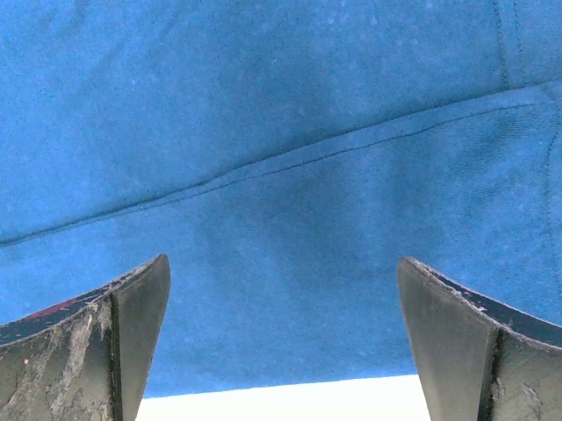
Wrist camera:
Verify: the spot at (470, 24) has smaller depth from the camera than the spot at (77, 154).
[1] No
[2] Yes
2
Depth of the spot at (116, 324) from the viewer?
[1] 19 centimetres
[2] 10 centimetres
2
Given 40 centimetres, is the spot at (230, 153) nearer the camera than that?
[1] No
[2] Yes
2
